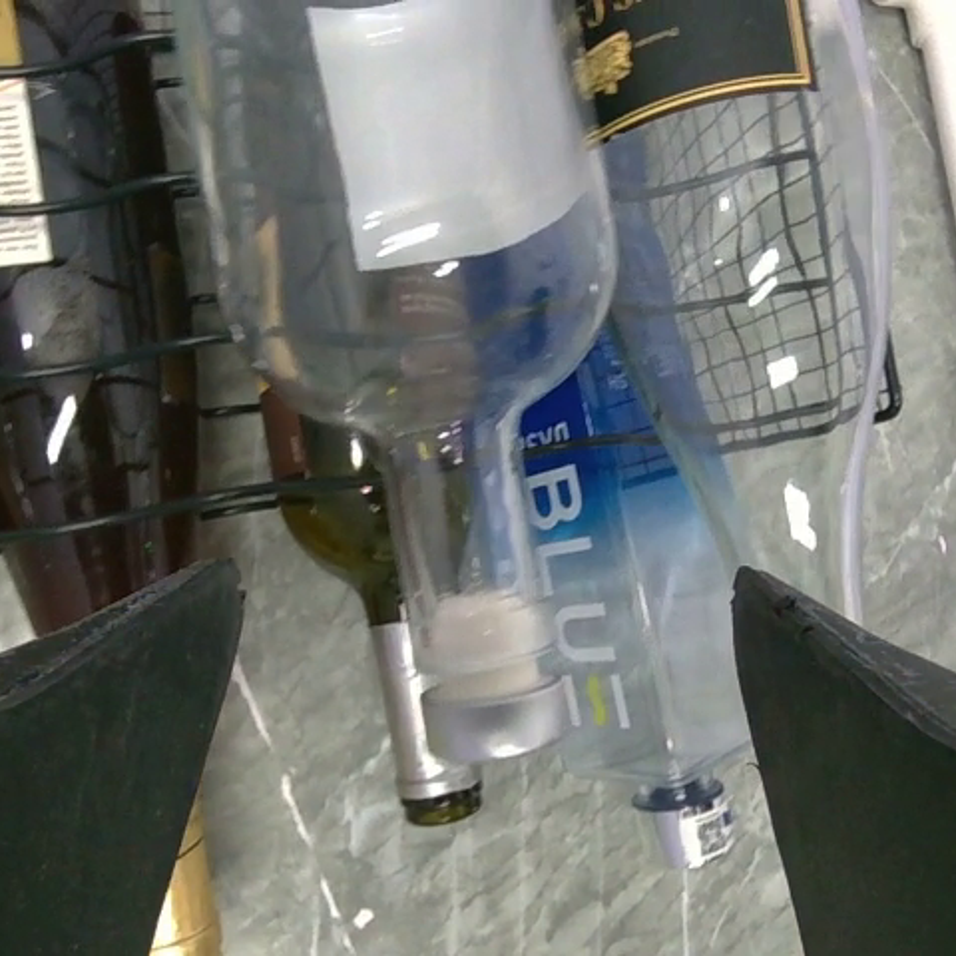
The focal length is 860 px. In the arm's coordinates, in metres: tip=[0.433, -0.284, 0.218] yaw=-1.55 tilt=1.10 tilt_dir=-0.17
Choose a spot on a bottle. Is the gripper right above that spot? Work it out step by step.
Bottle: at (337, 518)
Where the gripper would land: (425, 594)
Gap right in the picture ~ -0.005 m
Gap up in the picture ~ 0.028 m
Picture right, in the arm's axes = (cos(yaw), sin(yaw)) = (cos(-1.55), sin(-1.55)) = (0.021, -1.000)
Picture up, in the arm's axes = (-sin(yaw), cos(yaw)) = (1.000, 0.021)
Move = gap right * picture right + gap up * picture up = -0.005 * (0.021, -1.000) + 0.028 * (1.000, 0.021) = (0.028, 0.006) m
Goal = tip + move = (0.433, -0.284) + (0.028, 0.006) = (0.461, -0.278) m
Distance to move = sqrt(0.028**2 + 0.006**2) = 0.029 m
Lined up (within 0.02 m)? 0.029 >= 0.02, so no
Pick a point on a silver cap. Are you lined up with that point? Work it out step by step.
Silver cap: at (488, 727)
Where the gripper would land: (425, 594)
Gap right in the picture ~ 0.013 m
Gap up in the picture ~ -0.027 m
Picture right, in the arm's axes = (cos(yaw), sin(yaw)) = (cos(-1.55), sin(-1.55)) = (0.021, -1.000)
Picture up, in the arm's axes = (-sin(yaw), cos(yaw)) = (1.000, 0.021)
Move = gap right * picture right + gap up * picture up = 0.013 * (0.021, -1.000) + (-0.027) * (1.000, 0.021) = (-0.027, -0.014) m
Goal = tip + move = (0.433, -0.284) + (-0.027, -0.014) = (0.406, -0.298) m
Distance to move = sqrt((-0.027)**2 + (-0.014)**2) = 0.030 m
Lined up (within 0.02 m)? 0.030 >= 0.02, so no
